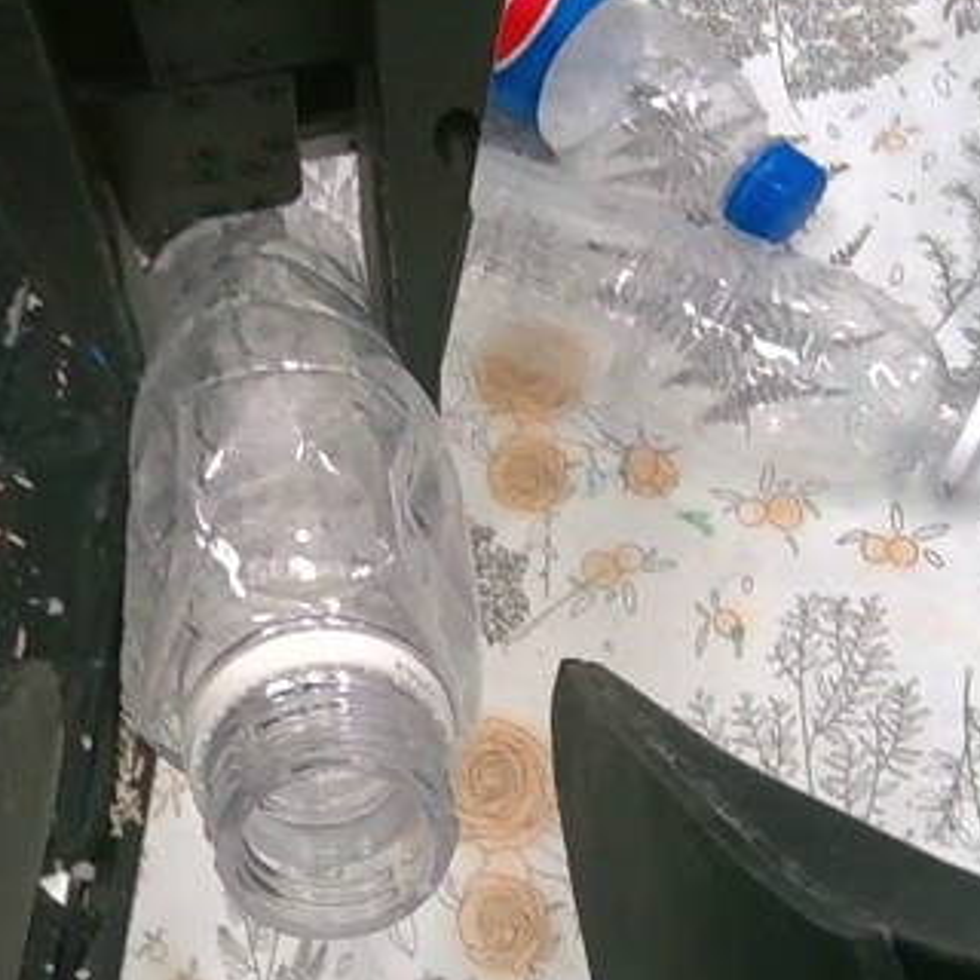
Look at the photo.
1. What's the minimum gripper opening that fits around the blue cap, in inches? Round it. Just the number.
1
